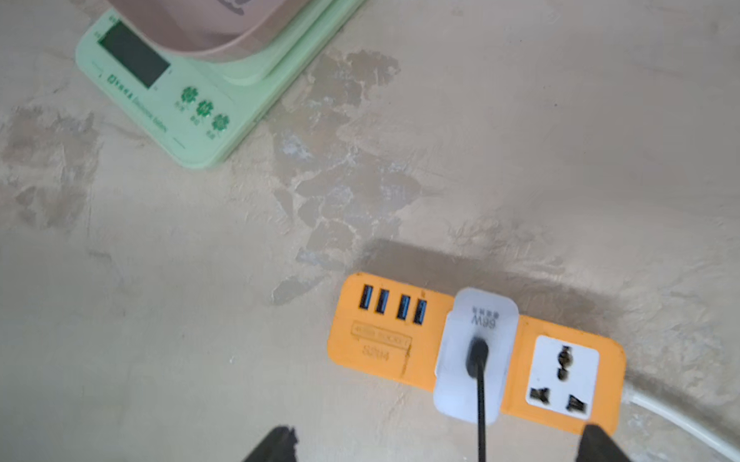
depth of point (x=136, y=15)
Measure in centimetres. 26.6
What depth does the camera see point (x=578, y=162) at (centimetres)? 26.1
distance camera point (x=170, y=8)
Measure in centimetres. 28.7
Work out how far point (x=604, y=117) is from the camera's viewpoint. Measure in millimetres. 262
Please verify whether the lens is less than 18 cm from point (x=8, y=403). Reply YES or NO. NO
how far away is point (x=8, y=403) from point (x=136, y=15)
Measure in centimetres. 24.4
